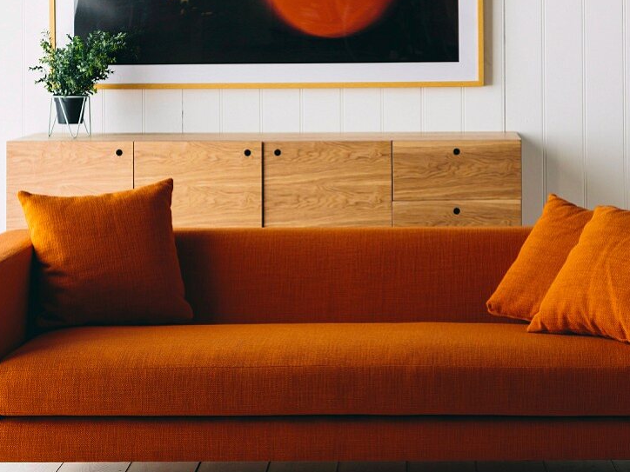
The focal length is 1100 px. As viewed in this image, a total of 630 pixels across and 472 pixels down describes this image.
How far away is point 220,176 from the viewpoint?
12.8 ft

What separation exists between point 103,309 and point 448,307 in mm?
1005

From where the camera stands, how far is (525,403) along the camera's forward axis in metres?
2.64

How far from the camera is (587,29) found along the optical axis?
4.21 meters

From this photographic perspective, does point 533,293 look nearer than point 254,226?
Yes

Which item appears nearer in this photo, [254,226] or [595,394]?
[595,394]

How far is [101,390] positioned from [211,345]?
0.95 ft

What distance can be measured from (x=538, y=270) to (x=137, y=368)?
3.79 ft

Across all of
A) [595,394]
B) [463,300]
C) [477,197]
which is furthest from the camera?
[477,197]

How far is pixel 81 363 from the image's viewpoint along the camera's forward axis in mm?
2707

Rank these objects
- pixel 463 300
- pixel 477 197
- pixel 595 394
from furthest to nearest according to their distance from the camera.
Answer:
1. pixel 477 197
2. pixel 463 300
3. pixel 595 394

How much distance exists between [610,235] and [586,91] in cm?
147

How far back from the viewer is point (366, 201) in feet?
12.7

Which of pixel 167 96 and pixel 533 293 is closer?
pixel 533 293

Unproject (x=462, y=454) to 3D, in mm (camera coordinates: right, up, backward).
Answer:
(359, -530, -2681)

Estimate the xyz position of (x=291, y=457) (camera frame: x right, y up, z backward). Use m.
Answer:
(-0.06, -0.54, -2.70)

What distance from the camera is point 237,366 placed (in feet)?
8.77

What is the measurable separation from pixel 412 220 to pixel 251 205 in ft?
1.87

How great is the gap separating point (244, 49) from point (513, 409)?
2148mm

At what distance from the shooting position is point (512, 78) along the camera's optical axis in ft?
14.0

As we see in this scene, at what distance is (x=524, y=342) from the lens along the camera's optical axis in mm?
2742

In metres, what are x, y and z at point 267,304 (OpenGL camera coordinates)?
(-0.14, -0.21, -3.32)

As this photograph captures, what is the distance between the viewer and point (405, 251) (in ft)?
10.9
